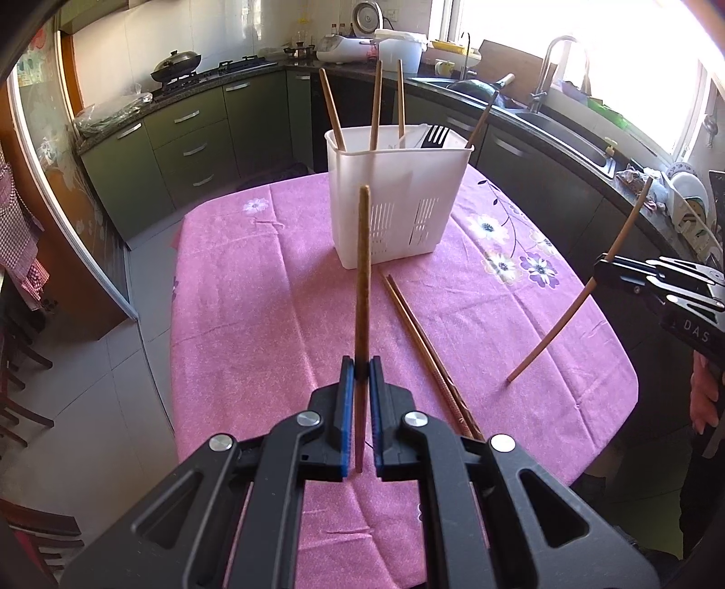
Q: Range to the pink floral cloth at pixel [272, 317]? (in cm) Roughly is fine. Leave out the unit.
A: 30
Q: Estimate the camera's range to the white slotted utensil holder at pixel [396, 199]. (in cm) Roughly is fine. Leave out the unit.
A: 27
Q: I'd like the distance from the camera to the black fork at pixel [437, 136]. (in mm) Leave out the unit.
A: 272
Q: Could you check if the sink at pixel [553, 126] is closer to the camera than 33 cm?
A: no
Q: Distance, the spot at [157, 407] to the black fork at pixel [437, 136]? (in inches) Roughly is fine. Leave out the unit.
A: 49
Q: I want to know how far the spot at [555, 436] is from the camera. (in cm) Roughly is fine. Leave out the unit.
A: 22
